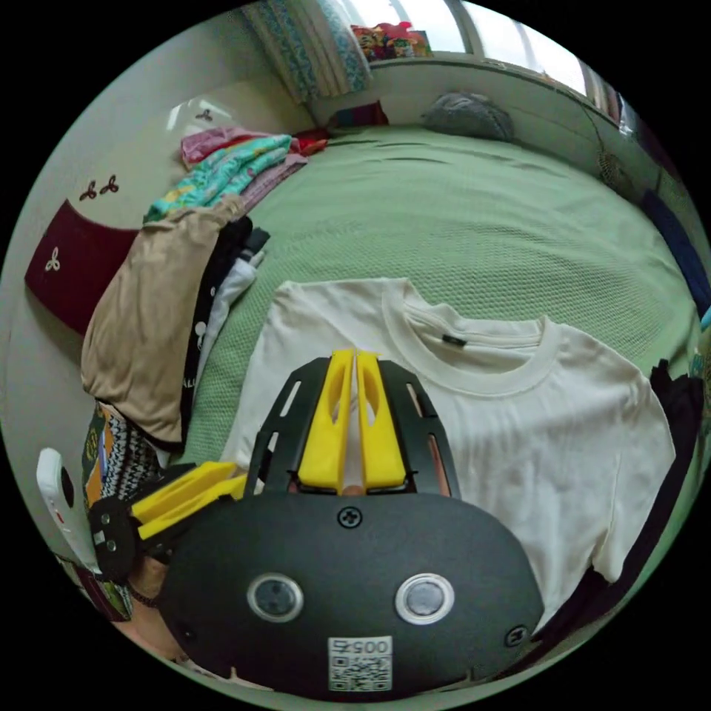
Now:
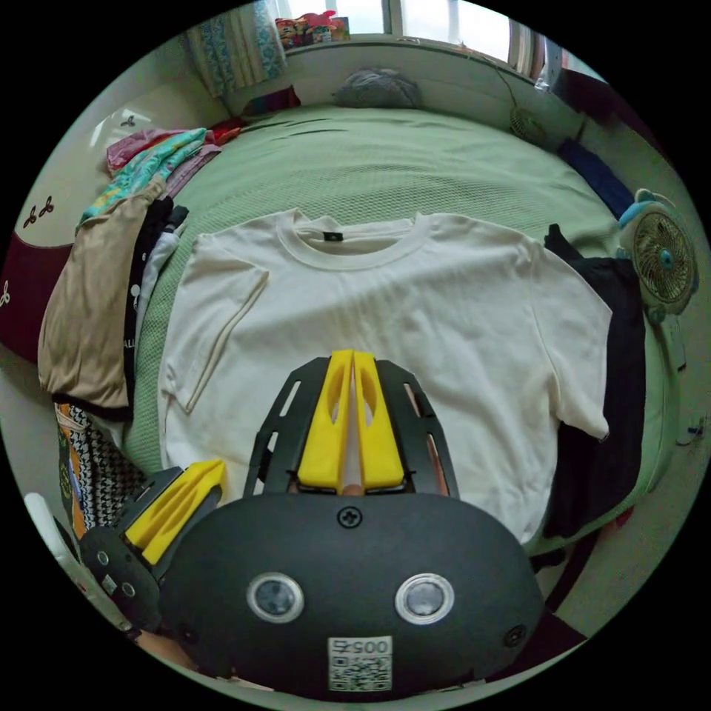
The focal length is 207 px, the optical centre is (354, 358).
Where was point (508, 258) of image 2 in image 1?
[620, 400]
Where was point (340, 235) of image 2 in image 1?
[462, 341]
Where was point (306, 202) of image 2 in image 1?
[416, 268]
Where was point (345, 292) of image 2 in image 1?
[460, 428]
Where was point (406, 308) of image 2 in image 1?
[518, 459]
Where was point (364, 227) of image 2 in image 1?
[488, 326]
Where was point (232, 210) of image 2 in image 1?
[324, 252]
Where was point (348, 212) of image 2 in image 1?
[468, 296]
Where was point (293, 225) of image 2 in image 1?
[403, 304]
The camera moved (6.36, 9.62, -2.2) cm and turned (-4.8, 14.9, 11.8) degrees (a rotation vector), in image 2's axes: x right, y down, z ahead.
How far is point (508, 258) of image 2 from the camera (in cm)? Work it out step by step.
Match in image 1: (620, 400)
Lens distortion: too large to triangulate
Depth by eye ≈ 19.0 cm
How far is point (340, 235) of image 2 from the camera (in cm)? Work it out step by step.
Match in image 1: (462, 341)
Lens distortion: too large to triangulate
Depth by eye ≈ 22.0 cm
